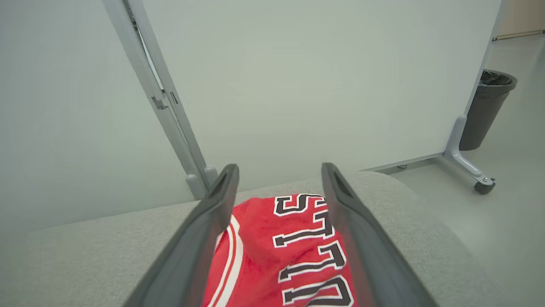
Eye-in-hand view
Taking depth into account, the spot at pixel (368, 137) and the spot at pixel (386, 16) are 0.36 m apart.
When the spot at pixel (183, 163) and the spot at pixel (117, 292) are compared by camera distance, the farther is the spot at pixel (183, 163).
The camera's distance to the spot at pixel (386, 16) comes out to 0.53 m.
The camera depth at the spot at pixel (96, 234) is 0.30 m.
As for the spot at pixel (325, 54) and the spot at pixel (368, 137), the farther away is the spot at pixel (368, 137).
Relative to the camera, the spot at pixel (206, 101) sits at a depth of 0.56 m.
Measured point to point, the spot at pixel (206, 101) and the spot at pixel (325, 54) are 0.34 m apart.
